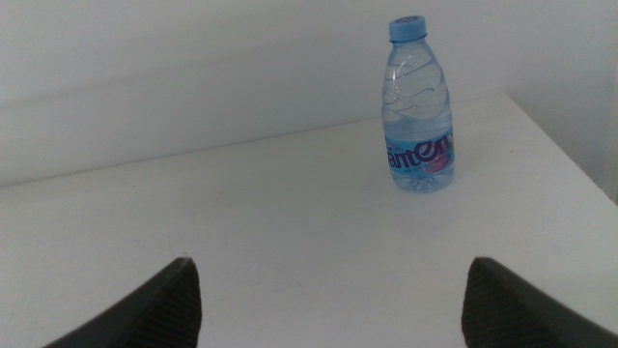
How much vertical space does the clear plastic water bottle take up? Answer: 16.4 cm
